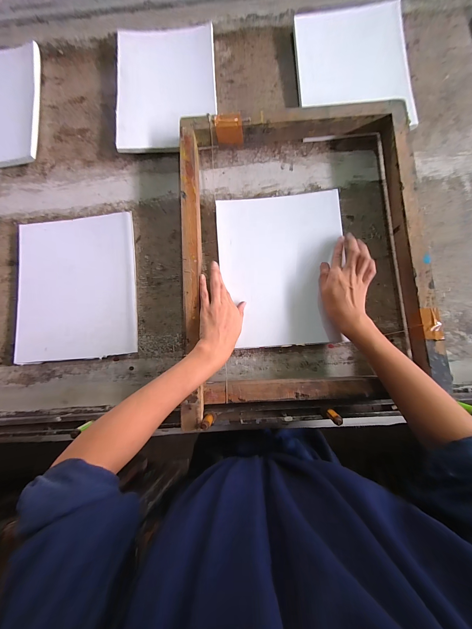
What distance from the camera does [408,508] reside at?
0.205 meters

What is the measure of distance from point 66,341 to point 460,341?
2.263 ft

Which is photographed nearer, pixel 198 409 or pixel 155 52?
pixel 198 409

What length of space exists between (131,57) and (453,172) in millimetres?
675

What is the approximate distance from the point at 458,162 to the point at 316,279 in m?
0.358

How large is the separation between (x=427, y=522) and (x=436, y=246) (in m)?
0.423

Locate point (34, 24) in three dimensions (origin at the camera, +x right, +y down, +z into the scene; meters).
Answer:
(-0.459, -0.663, 0.540)

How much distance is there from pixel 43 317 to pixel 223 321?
1.118 feet

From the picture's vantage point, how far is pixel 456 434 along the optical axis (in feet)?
0.860

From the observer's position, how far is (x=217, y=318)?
36.6 cm

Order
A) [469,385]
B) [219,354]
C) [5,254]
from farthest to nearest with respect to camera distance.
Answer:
1. [5,254]
2. [469,385]
3. [219,354]

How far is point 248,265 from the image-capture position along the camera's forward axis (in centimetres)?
43.3

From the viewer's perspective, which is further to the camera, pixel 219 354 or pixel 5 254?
pixel 5 254

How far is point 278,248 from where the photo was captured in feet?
1.408

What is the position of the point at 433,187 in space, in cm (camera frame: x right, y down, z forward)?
(36.8, -23.7, 44.1)

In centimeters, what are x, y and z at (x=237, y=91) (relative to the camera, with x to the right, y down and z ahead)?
(0.4, -46.5, 49.3)

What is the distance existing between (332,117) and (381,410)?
0.504 metres

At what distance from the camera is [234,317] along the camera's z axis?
378 millimetres

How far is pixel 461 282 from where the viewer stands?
0.414m

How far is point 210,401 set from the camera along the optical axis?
0.363 metres

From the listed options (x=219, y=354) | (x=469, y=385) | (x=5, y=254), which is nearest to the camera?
(x=219, y=354)

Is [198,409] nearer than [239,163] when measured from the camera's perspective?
Yes

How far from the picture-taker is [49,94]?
0.506 m
